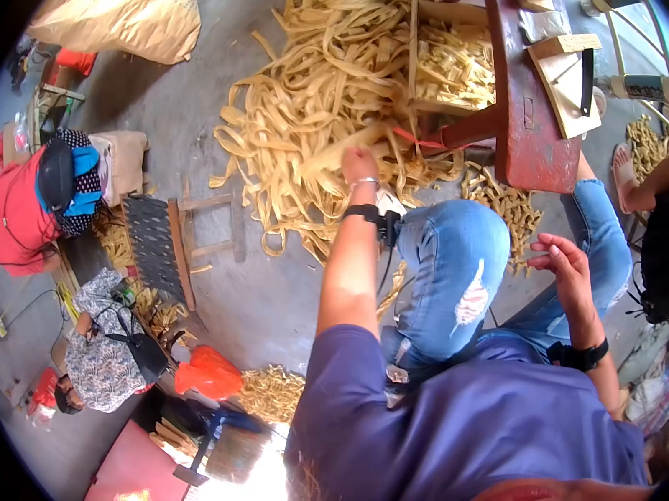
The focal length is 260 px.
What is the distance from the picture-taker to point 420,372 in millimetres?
339

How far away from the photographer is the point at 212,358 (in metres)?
1.218

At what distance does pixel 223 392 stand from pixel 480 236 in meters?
1.418

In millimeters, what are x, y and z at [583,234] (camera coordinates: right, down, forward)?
(488, -28, 323)

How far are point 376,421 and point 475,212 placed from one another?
0.231 meters

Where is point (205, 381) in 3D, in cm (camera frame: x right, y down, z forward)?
(-69.7, 69.8, 111.9)

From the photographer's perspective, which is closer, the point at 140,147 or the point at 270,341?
the point at 140,147

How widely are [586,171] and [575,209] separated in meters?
0.149

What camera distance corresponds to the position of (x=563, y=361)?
248 mm

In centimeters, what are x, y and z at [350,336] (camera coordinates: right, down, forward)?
(1.7, 9.2, 26.4)

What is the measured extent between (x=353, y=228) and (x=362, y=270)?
0.070m

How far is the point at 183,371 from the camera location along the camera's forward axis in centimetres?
111.0

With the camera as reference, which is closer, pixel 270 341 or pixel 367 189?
pixel 367 189

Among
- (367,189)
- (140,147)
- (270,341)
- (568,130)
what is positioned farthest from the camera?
(270,341)

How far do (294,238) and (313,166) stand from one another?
0.936 ft

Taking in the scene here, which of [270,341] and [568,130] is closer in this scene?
[568,130]

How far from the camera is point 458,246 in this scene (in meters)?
0.250

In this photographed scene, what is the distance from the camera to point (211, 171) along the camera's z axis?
2.568 feet

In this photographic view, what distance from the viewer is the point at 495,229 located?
24.0cm

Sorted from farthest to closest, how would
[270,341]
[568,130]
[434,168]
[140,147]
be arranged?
[270,341] → [140,147] → [434,168] → [568,130]

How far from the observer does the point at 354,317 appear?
0.324 metres

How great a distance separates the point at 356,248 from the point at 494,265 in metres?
0.193

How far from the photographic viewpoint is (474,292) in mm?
259
